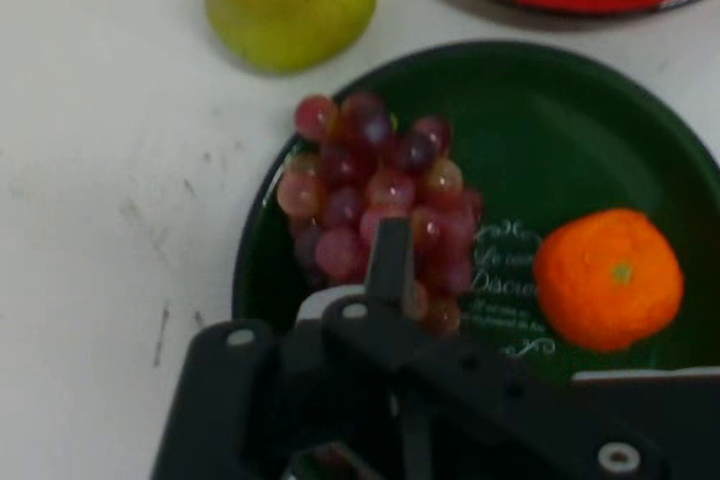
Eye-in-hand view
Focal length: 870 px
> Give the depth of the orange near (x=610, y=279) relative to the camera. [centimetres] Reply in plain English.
The camera is 34.8 cm from the orange near (x=610, y=279).
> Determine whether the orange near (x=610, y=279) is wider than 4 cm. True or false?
True
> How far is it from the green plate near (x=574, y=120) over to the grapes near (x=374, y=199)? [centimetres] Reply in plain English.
Just about 10.9 cm.
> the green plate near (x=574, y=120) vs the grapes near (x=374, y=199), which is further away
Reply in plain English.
My answer is the green plate.
